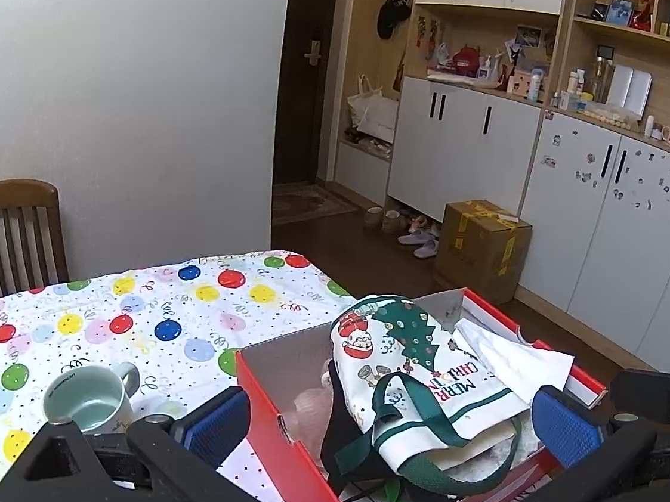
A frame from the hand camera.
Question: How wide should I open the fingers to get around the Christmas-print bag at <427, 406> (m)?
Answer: about 0.144 metres

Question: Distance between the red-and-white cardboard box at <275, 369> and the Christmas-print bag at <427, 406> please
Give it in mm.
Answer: about 161 millimetres

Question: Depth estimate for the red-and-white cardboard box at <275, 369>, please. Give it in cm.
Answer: about 40.8 centimetres

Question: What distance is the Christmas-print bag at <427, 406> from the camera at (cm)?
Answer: about 32.3 centimetres

